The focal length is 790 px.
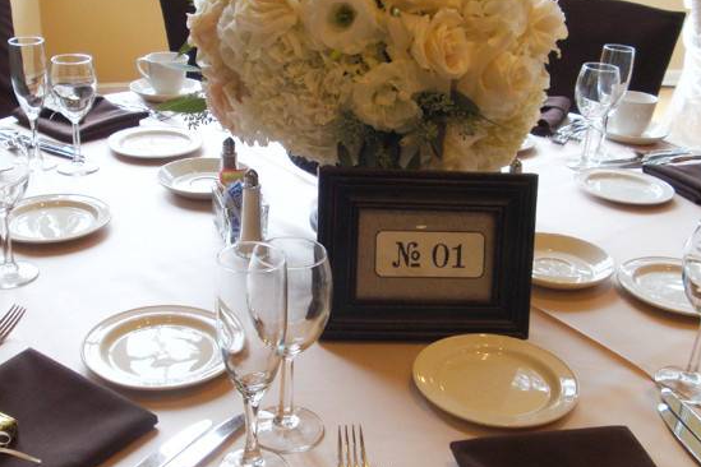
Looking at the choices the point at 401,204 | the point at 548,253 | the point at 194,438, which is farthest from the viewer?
the point at 548,253

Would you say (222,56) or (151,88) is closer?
(222,56)

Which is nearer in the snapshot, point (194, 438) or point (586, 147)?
point (194, 438)

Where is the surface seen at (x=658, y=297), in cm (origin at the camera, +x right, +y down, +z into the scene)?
(46, 10, 118)

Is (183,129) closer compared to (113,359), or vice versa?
(113,359)

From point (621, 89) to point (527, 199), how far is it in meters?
0.66

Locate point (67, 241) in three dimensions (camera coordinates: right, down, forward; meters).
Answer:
(-0.44, 0.01, 1.24)

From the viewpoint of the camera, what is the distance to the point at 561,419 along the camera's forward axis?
92cm

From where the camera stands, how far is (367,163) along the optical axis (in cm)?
107

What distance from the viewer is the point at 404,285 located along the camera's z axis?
1066 mm

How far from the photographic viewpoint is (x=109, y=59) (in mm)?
3926

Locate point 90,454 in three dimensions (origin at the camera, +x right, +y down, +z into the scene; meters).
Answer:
(-0.26, 0.22, 0.79)

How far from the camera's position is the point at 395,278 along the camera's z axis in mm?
1064

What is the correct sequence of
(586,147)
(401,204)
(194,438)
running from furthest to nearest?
(586,147), (401,204), (194,438)

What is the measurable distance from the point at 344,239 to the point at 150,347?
0.93 ft

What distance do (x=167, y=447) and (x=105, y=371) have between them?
0.16m

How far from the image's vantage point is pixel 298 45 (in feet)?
3.17

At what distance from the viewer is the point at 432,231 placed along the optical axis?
1.06 metres

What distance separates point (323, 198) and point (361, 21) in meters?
0.23

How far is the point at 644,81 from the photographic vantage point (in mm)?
2202

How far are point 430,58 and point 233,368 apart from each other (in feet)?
1.43

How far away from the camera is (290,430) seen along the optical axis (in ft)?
2.84

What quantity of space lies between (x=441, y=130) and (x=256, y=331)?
435 mm
